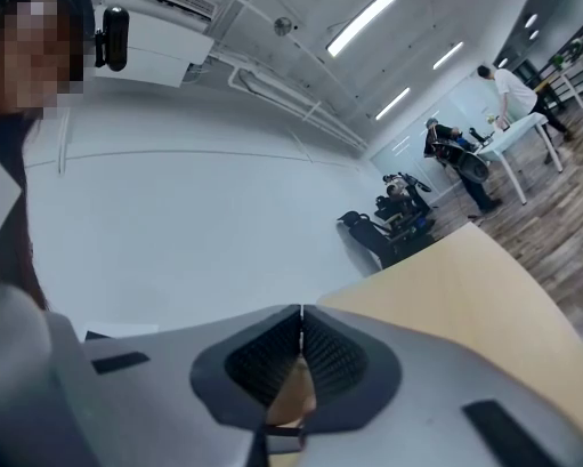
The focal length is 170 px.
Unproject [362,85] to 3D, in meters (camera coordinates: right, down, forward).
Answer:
(1.676, -3.586, 3.113)

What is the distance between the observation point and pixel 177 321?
64.3 centimetres

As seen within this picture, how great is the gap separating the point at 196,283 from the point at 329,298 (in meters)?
0.747

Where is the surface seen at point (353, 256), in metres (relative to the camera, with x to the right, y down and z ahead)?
(0.636, 0.244, 1.724)

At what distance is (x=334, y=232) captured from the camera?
1738 millimetres

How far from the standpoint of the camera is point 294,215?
1487 millimetres

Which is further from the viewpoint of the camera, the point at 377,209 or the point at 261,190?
the point at 377,209

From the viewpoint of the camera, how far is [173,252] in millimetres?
771

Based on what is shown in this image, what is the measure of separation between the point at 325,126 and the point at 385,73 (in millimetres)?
2816

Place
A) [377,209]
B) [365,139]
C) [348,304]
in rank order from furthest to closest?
[365,139] → [377,209] → [348,304]

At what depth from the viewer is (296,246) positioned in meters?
1.314

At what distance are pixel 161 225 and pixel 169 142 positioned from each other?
0.697 metres

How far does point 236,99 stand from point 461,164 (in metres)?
3.136

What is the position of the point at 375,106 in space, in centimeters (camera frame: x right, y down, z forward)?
(223.1, -337.5, 359.4)

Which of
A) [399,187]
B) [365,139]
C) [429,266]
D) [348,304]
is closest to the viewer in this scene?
[429,266]

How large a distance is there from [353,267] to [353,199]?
1331 millimetres

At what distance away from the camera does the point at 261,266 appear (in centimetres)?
104.8

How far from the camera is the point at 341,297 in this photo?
91.2 cm

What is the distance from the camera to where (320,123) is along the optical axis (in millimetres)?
2506

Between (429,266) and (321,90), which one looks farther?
(321,90)

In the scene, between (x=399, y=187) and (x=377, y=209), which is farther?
(x=377, y=209)

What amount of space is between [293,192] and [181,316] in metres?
1.352

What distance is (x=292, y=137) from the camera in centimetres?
237.7
